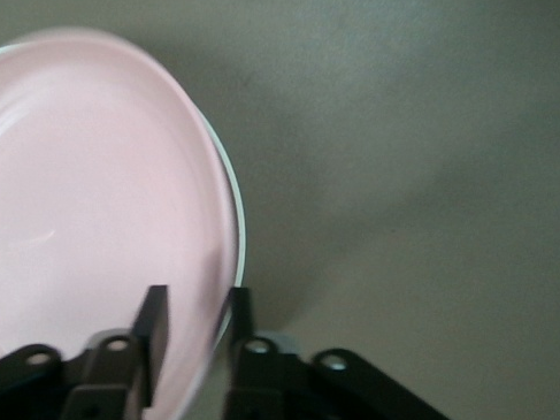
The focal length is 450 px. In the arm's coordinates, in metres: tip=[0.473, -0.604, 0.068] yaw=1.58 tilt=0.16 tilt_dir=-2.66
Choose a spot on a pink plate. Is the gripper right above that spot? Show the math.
Pink plate: at (64, 186)
Where the gripper would land: (204, 313)
Error right in the image: about -0.068 m
Error up in the image: about 0.054 m
Image right, in the arm's axes = (cos(yaw), sin(yaw)) = (cos(1.58), sin(1.58)) = (-0.009, 1.000)
Image up, in the arm's axes = (-sin(yaw), cos(yaw)) = (-1.000, -0.009)
Move = error right * image right + error up * image up = -0.068 * (-0.009, 1.000) + 0.054 * (-1.000, -0.009) = (-0.053, -0.068) m
New position = tip + move = (0.473, -0.604) + (-0.053, -0.068) = (0.420, -0.672) m
Distance to move = sqrt((-0.053)^2 + (-0.068)^2) = 0.086 m
Lined up (within 0.02 m)? 0.086 >= 0.02, so no
